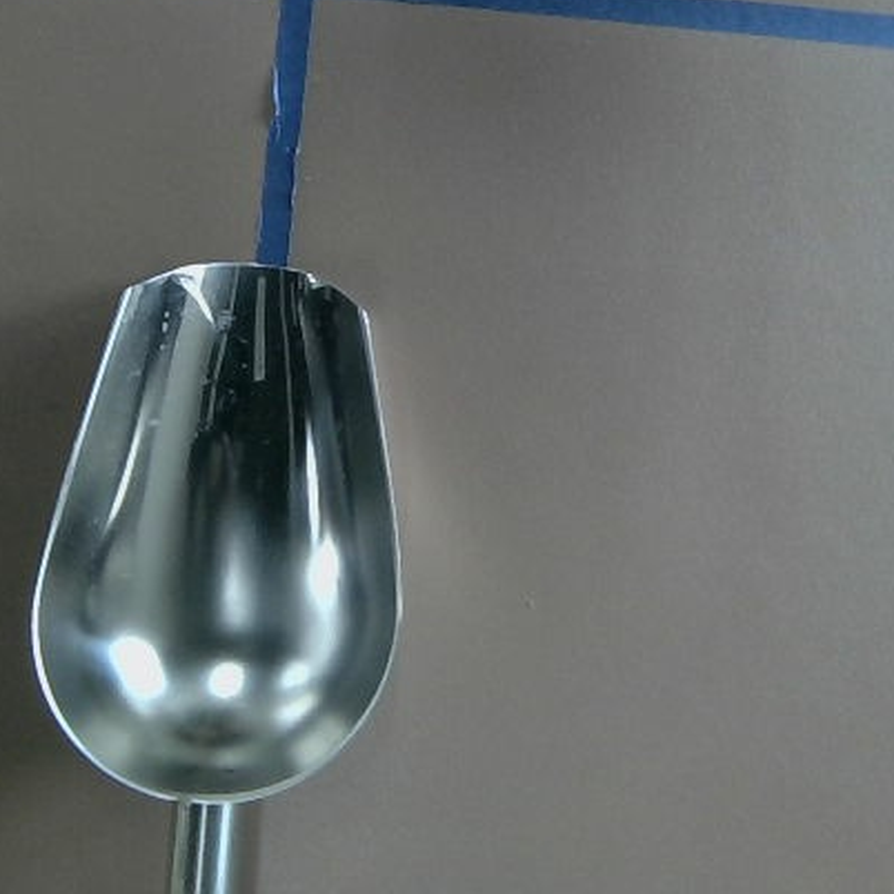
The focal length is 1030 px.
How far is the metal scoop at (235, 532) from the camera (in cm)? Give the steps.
Actual span ≈ 14.8 cm
Endpoints: (169, 799), (300, 275)
Apparent span = √((300 - 169)² + (799 - 275)²) = 540 px
Depth = focal length × actual span / apparent span = 1030 × 14.8 / 540 = 28.2 cm
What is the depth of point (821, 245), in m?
0.317
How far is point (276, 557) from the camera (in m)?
0.290
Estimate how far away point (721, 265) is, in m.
0.317
